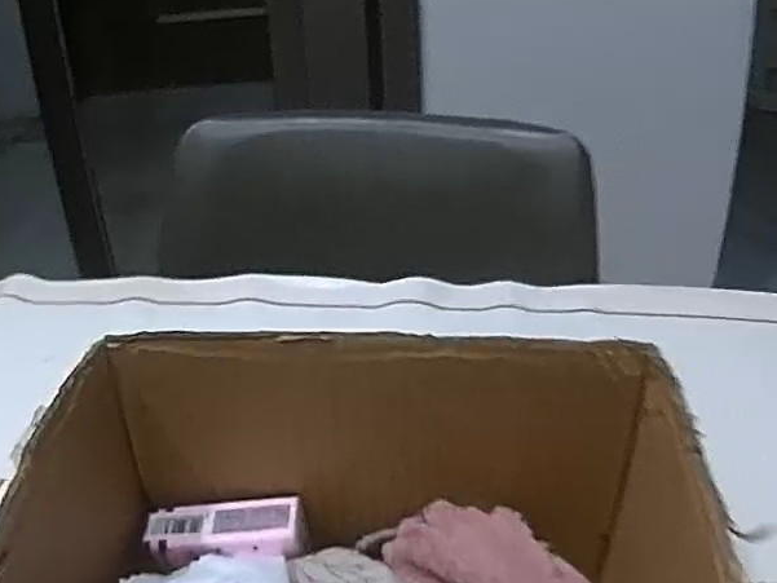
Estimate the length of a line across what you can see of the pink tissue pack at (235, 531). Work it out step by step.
True size ≈ 7.6 cm
Endpoints: (142, 539), (304, 526)
Size in the image = √((304 - 142)² + (539 - 526)²) = 163 px
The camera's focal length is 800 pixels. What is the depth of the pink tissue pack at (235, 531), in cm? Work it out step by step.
Distance = focal length · true size / size in the image = 800 · 7.6 / 163 = 37.3 cm
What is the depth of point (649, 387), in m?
0.298
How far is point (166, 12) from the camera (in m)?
3.108
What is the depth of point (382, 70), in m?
1.328
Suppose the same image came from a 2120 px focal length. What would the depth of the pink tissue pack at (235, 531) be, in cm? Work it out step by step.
Distance = focal length · true size / size in the image = 2120 · 7.6 / 163 = 98.8 cm
